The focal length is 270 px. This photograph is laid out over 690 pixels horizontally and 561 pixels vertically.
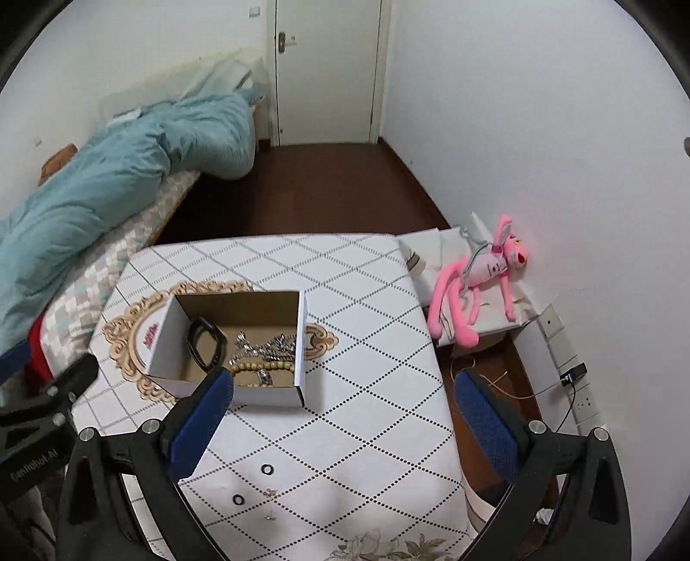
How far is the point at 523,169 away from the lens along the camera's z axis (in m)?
0.605

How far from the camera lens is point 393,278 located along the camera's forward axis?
0.423m

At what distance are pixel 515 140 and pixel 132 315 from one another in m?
1.063

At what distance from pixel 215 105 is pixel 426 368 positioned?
151.0 cm

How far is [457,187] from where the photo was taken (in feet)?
3.365

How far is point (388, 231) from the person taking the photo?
1.255 meters

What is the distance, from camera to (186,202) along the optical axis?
137.6 centimetres

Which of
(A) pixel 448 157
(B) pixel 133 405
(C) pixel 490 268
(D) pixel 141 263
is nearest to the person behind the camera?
(B) pixel 133 405

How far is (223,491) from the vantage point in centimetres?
20.9

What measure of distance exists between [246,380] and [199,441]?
0.810 feet

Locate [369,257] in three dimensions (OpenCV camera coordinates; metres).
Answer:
(0.045, -0.060, 0.453)

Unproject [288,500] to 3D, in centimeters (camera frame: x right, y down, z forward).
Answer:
(-5.8, 21.9, 21.3)

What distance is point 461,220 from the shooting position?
1.039 meters

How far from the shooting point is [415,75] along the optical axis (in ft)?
3.713

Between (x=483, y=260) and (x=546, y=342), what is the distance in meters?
0.318

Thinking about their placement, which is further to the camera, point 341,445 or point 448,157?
point 448,157

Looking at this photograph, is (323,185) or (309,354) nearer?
(309,354)
